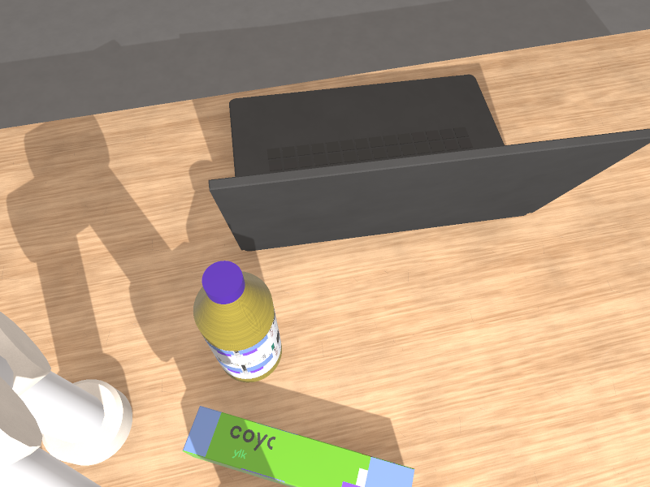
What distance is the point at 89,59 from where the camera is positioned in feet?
5.869

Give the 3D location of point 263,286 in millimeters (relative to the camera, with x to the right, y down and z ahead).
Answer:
(-51, 36, 416)

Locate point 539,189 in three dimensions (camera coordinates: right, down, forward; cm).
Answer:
(21.3, -5.4, 49.4)

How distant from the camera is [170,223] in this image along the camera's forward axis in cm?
59.4

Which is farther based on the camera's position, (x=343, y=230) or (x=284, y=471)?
(x=343, y=230)

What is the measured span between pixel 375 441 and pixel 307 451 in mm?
80

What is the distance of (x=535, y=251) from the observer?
581 millimetres

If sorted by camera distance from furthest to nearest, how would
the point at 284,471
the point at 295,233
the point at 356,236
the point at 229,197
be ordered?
the point at 356,236, the point at 295,233, the point at 284,471, the point at 229,197

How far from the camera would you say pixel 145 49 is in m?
1.820

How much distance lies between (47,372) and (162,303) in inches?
8.68

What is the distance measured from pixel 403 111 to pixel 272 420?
1.402ft

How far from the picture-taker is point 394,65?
70.55 inches

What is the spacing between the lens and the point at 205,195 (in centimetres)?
61.5

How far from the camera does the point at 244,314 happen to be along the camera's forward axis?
38.7 cm

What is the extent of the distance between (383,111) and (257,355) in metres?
0.388

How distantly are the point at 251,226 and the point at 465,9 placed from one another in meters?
1.845

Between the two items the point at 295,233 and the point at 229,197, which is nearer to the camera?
the point at 229,197

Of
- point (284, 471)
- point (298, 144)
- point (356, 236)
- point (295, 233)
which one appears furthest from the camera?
point (298, 144)

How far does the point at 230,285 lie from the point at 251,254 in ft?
0.696

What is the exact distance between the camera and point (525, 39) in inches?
73.61

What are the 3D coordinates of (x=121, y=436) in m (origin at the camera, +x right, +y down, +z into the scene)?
(-0.188, 0.178, 0.458)

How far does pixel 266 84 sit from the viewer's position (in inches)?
68.43
